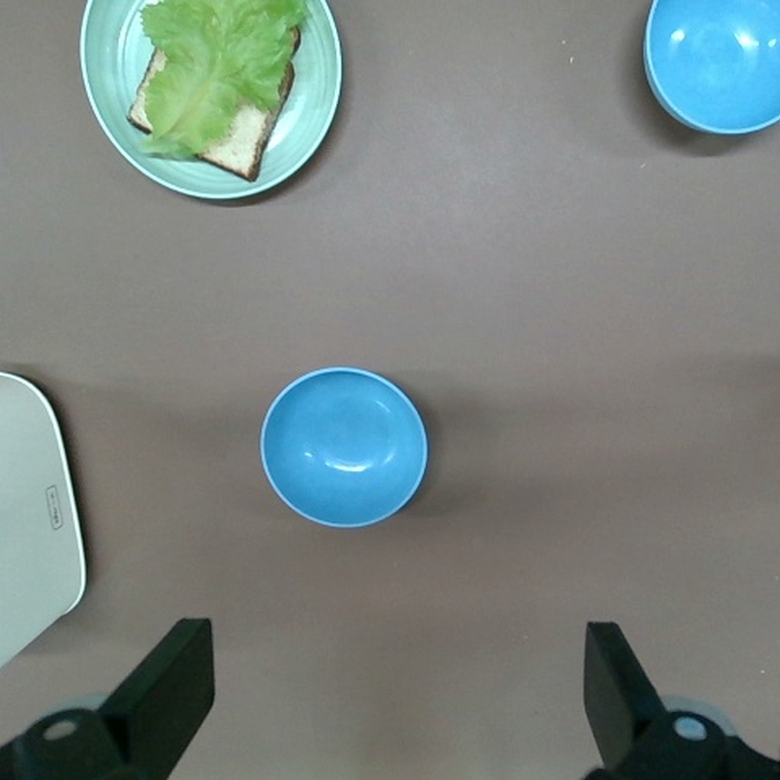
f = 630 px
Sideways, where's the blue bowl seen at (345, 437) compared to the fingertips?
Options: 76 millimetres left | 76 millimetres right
76 millimetres left
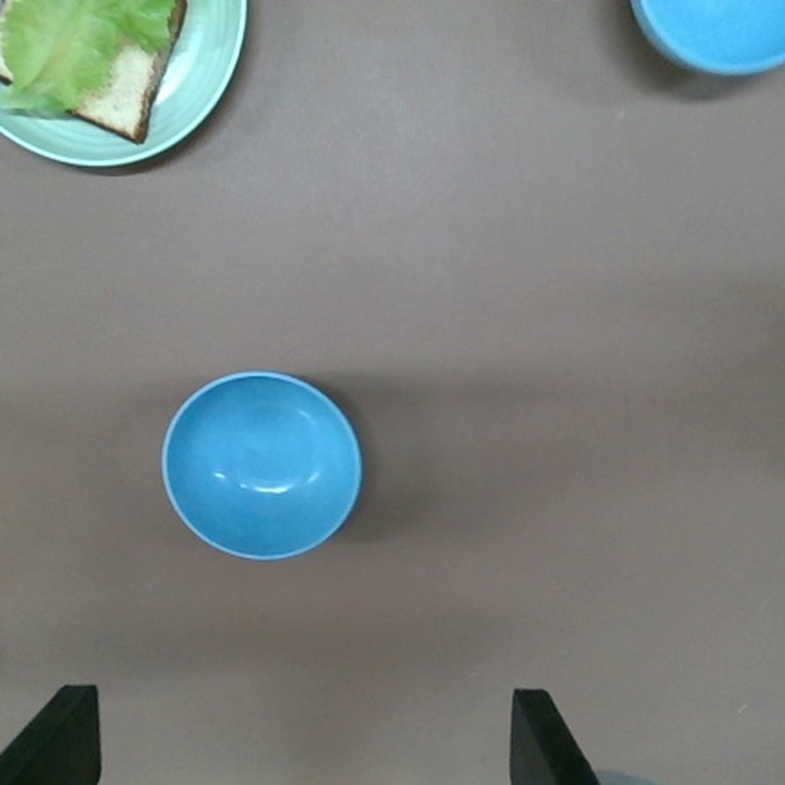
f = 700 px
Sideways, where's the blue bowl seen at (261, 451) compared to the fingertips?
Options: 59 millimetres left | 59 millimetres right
59 millimetres left
